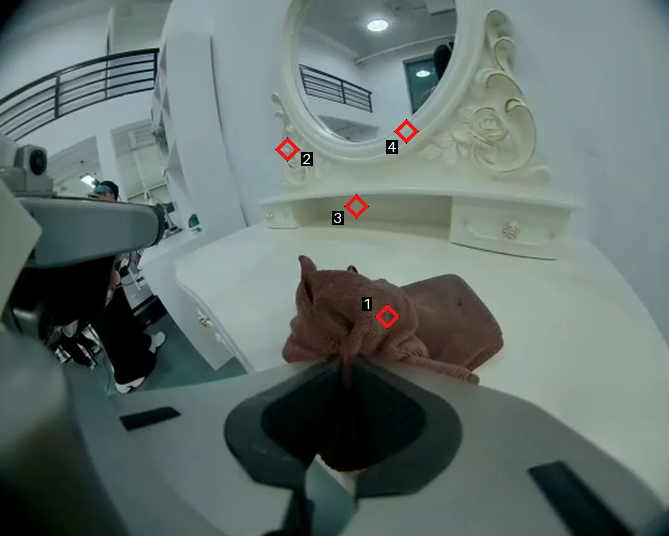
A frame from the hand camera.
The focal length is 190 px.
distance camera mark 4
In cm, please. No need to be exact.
29 cm
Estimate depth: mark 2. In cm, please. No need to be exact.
50 cm
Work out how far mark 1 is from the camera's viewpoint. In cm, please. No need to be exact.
11 cm
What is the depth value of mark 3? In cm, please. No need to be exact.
43 cm
